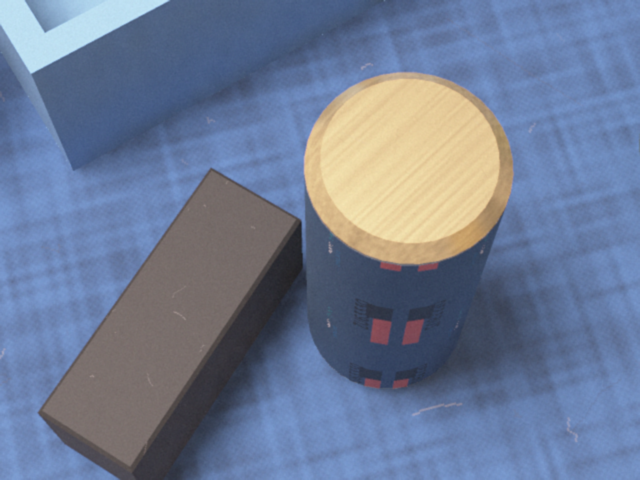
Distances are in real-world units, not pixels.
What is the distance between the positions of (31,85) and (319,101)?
10.8 cm

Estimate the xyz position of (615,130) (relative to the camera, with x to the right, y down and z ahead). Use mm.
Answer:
(108, -40, 480)

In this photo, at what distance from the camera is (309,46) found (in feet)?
1.615

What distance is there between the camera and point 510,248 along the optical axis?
46.4cm

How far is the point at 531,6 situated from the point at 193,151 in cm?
14.0

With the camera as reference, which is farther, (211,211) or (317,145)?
(211,211)

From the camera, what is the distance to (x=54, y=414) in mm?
394

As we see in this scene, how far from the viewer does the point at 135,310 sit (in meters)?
0.405

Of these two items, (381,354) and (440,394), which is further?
(440,394)

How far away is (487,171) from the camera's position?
32.8 cm

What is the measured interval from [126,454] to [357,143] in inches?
4.91

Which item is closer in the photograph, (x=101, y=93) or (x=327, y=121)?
(x=327, y=121)

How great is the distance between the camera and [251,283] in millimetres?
408

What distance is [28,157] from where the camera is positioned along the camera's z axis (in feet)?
1.562

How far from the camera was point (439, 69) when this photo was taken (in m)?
0.489

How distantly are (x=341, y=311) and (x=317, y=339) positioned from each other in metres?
0.058

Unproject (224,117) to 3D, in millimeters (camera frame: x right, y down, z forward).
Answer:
(-35, -45, 482)

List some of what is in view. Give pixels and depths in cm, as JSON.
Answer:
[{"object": "can", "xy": [399, 223], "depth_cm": 32.3}]
